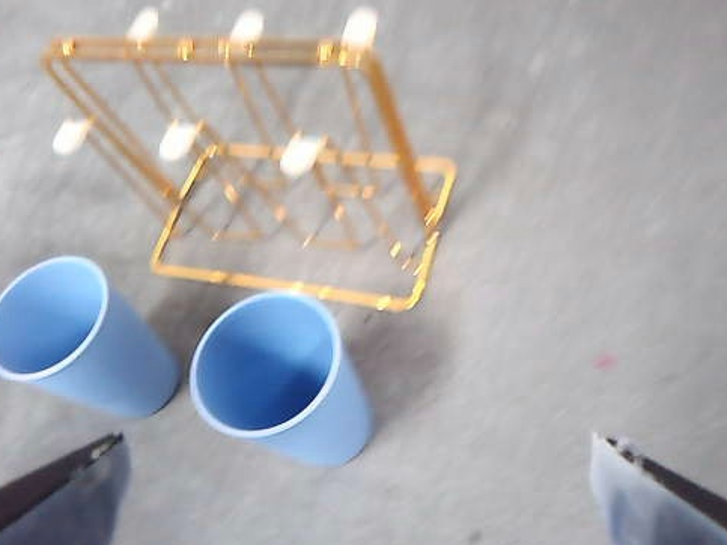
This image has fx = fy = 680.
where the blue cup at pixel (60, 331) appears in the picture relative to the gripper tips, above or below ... above
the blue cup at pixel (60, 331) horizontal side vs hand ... left
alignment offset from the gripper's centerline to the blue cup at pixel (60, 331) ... left 21.0 centimetres / down 9.9 centimetres
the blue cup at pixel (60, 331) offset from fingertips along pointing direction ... 30.9 centimetres
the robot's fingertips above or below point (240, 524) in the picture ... above
